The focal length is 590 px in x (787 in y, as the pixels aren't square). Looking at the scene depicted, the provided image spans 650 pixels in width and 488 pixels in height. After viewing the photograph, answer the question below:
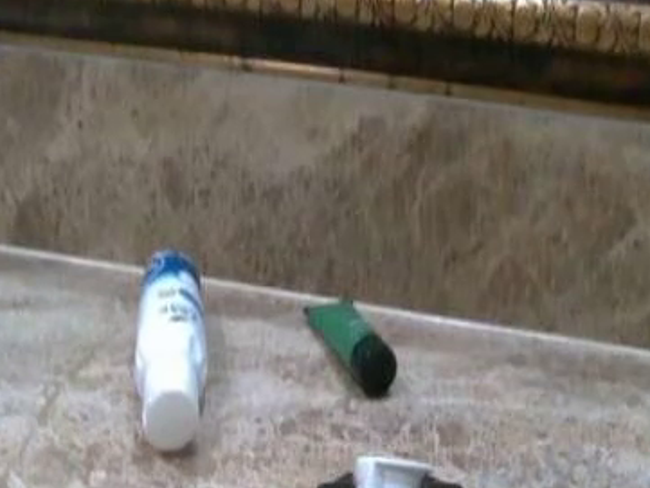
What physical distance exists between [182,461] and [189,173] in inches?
8.41

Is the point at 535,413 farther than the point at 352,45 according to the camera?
No

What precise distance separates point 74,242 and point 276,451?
27.5 centimetres

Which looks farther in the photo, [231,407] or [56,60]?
[56,60]

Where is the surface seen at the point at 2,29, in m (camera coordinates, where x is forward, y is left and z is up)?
(0.475, 0.246, 0.122)

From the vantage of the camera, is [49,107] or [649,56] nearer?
[649,56]

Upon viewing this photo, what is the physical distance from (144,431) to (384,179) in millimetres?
223

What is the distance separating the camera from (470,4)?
387mm

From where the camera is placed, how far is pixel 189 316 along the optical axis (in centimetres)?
33.4

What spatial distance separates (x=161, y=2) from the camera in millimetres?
434

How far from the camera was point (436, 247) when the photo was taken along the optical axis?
43.3cm

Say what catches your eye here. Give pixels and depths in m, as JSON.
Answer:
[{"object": "green-capped tube", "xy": [355, 348], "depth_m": 0.350}]

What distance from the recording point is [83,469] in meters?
0.28

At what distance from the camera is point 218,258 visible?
1.540 ft

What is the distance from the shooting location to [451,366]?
1.257ft

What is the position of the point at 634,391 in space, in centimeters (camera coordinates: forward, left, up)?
(37.0, -20.4, -7.3)

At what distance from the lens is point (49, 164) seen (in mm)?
484
